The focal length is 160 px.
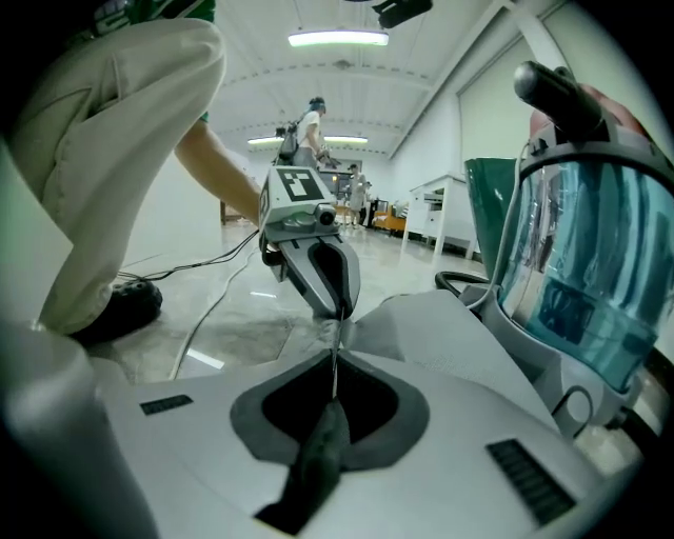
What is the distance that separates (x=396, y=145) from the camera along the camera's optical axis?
3.697 metres

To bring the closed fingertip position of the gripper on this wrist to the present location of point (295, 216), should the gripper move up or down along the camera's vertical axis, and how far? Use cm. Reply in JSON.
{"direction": "up", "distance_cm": 12.3}

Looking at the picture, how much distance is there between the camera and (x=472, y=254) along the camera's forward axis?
1386mm

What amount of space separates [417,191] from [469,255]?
101.0 centimetres

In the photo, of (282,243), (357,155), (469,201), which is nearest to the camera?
(282,243)

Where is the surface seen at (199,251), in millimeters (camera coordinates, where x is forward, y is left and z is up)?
(702, 744, 123)

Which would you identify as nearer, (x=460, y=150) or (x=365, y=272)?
(x=365, y=272)

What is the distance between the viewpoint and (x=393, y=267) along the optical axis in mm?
699

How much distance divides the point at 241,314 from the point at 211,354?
10.4cm

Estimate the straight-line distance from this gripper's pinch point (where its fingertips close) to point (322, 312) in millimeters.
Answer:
52

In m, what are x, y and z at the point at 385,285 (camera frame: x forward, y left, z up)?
(0.485, -0.151, -0.038)

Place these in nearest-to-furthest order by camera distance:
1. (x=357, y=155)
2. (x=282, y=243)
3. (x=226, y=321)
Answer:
(x=282, y=243) < (x=226, y=321) < (x=357, y=155)

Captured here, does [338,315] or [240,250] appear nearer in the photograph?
[338,315]

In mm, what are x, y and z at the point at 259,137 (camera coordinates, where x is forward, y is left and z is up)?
(3659, 2342, 4116)

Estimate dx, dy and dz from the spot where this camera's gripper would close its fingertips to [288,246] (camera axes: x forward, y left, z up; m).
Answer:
(0.068, 0.049, 0.083)

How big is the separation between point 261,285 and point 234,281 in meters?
0.087

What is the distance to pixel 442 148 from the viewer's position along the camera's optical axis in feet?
5.915

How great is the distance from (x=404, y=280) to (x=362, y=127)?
185.93 inches

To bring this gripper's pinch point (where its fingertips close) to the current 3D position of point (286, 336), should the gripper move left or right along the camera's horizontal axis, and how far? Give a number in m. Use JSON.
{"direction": "left", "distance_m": 0.073}

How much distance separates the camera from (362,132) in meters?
3.417

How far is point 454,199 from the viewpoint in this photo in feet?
3.983

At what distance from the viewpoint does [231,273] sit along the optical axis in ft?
1.468

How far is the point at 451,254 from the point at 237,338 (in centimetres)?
188.1

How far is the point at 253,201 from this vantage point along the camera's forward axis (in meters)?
0.239

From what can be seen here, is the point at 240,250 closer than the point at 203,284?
No

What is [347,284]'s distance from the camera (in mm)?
178

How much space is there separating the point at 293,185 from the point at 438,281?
0.522 m
